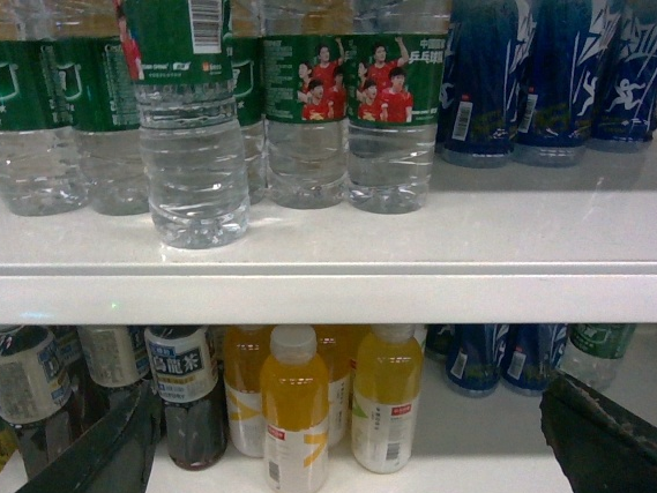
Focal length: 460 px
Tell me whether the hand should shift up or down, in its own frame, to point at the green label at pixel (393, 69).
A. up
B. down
A

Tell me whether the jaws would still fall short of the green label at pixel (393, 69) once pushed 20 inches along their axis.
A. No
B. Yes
A

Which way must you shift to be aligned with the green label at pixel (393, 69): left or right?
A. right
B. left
A

